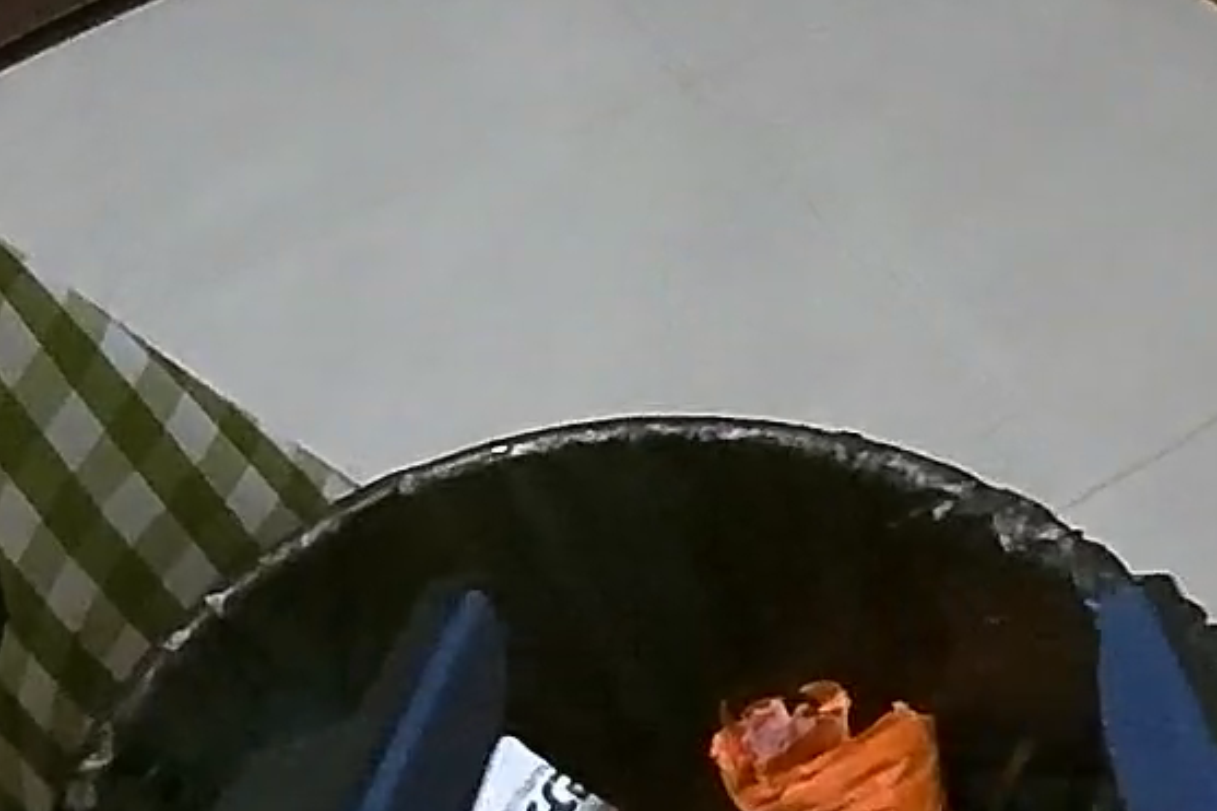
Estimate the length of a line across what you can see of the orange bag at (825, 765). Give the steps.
Real size: about 5.0 cm
Edges: (717, 765), (938, 765)
Size in the image = 938 - 717 = 221 px
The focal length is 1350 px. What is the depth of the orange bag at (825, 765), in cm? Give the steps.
Distance = focal length * real size / size in the image = 1350 * 5.0 / 221 = 30.5 cm
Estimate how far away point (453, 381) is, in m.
1.031
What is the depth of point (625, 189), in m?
1.176
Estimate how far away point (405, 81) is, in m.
1.346
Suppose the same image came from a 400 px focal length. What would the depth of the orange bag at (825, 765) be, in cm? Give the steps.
Distance = focal length * real size / size in the image = 400 * 5.0 / 221 = 9.0 cm
